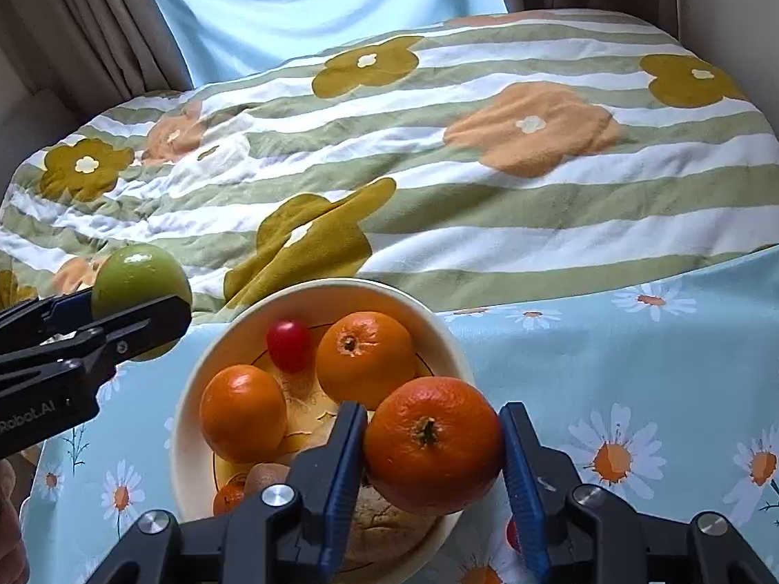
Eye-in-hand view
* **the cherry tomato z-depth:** 26 cm
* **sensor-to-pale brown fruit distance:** 16 cm
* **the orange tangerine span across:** 3 cm
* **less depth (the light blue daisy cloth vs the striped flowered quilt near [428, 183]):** The light blue daisy cloth
